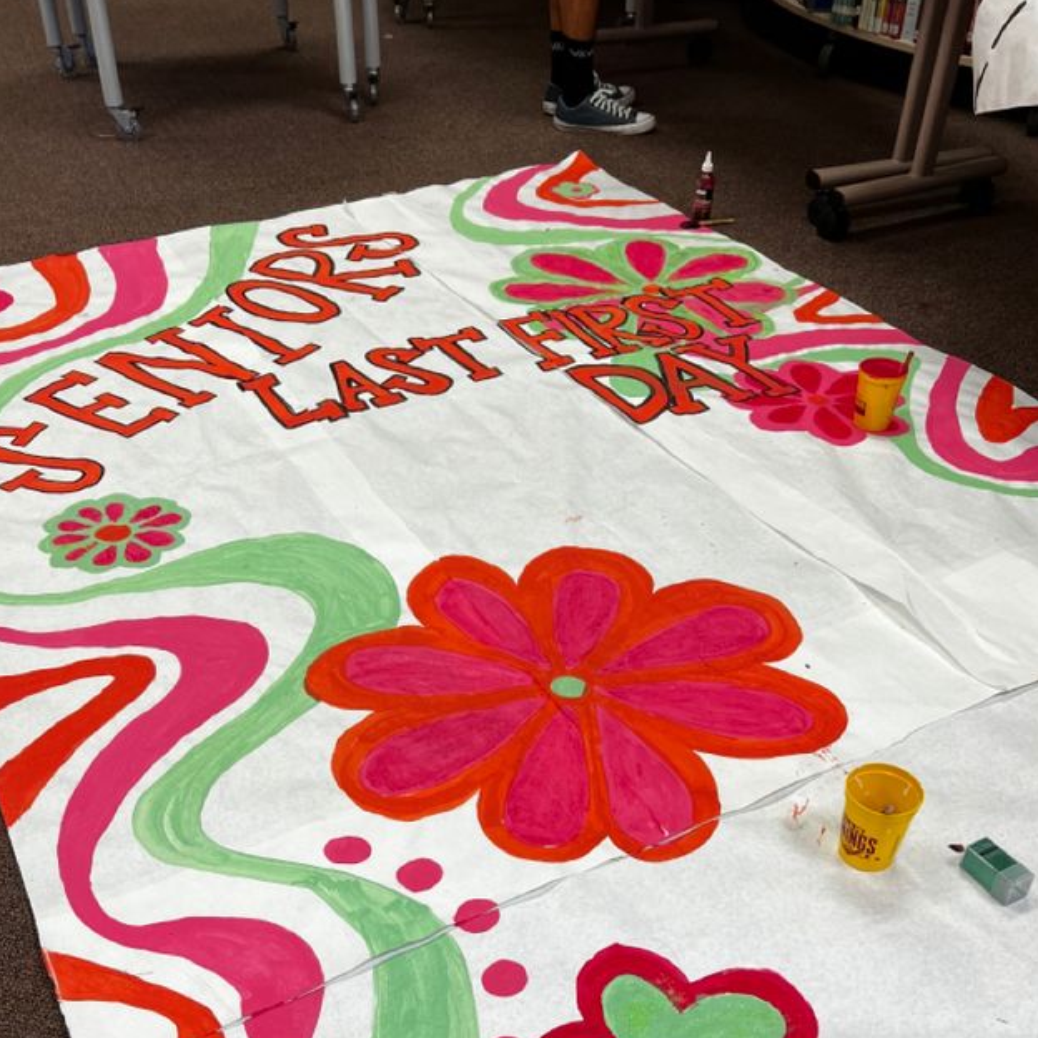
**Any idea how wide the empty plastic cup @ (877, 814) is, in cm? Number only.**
6.8

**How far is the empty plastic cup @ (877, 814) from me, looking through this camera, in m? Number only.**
1.768

